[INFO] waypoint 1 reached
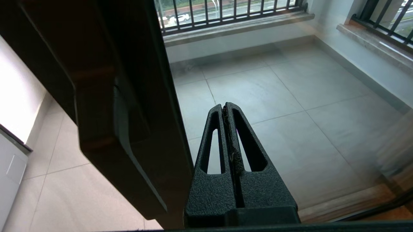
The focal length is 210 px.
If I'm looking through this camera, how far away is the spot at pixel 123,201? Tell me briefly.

The camera is 108.9 cm from the spot at pixel 123,201.

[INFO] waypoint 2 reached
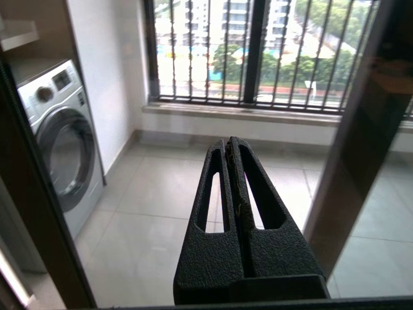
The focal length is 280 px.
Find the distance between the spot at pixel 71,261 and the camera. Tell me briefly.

Its depth is about 66.2 cm.

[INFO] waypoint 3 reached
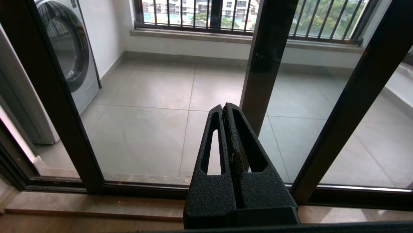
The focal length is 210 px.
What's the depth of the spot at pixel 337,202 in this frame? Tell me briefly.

About 104.7 cm from the camera.

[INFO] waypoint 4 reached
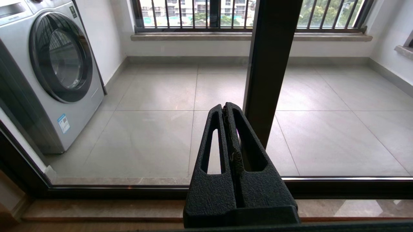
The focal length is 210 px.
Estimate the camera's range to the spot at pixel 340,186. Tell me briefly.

I'd estimate 101.3 cm.

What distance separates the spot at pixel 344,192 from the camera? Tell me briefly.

Somewhere near 102.9 cm.

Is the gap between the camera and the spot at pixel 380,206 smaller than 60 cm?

no

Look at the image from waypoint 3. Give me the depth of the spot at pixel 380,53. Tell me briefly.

Approximately 49.3 cm.

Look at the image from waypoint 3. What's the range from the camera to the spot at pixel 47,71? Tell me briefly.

It's roughly 56.5 cm from the lens.

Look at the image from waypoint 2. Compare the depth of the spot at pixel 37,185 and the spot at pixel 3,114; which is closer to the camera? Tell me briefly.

I'd say the spot at pixel 3,114.

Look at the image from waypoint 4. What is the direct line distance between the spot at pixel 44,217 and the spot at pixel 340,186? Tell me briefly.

They're about 139.0 cm apart.

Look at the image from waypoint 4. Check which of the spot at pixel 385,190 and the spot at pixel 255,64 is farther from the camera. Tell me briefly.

The spot at pixel 385,190, by depth.

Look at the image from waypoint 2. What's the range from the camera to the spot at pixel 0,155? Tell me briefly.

It's roughly 47.8 cm from the lens.

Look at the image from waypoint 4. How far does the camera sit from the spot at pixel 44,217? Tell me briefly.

90.9 cm or so.

